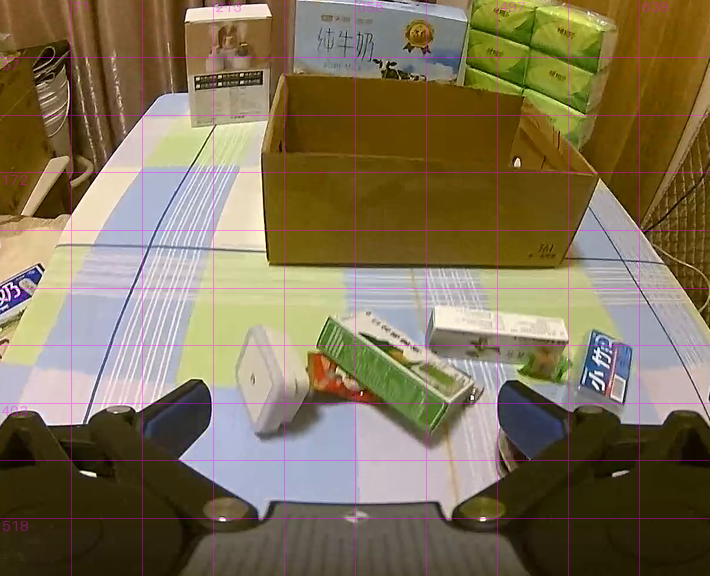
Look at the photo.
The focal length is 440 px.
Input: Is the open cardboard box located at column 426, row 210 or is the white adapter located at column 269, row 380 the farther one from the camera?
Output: The open cardboard box, I'd say.
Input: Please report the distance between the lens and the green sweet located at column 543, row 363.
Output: I'd say 0.351 metres.
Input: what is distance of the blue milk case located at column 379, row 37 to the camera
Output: Roughly 0.605 metres from the viewpoint.
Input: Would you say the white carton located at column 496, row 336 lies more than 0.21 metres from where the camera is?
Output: yes
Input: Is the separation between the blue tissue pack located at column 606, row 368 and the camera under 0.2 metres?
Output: no
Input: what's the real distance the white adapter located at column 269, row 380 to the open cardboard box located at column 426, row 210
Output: Close to 0.219 metres.
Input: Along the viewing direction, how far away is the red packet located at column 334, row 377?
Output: I'd estimate 0.329 metres.
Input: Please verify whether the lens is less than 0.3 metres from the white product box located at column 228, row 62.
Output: no
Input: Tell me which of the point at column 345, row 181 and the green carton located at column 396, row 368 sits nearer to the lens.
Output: The green carton located at column 396, row 368 sits closer.
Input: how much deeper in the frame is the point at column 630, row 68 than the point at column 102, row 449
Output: The gap is 0.657 metres.
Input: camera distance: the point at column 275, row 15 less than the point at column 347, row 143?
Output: no
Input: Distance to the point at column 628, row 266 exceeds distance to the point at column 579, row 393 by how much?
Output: Depth difference is 0.168 metres.
